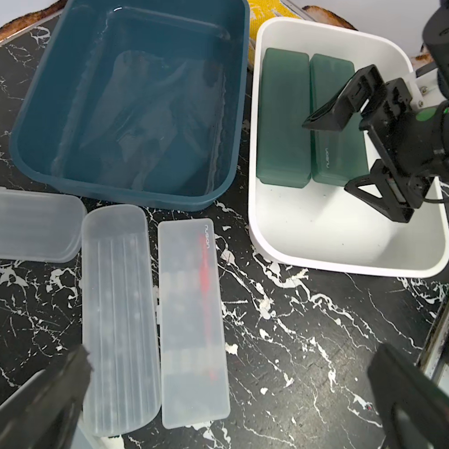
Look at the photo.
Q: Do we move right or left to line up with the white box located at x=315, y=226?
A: Right
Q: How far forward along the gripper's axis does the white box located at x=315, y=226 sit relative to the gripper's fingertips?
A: 28.2 cm
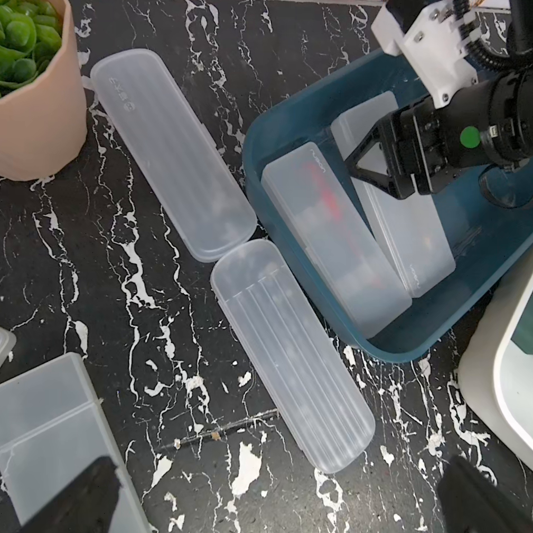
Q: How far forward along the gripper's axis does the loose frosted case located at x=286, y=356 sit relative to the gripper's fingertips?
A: 21.2 cm
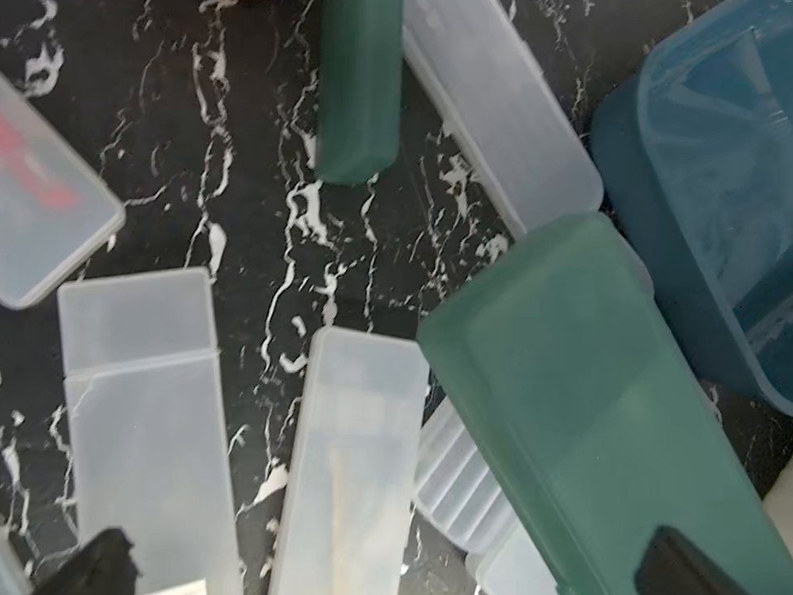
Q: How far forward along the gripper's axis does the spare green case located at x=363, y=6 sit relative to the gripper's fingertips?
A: 24.4 cm
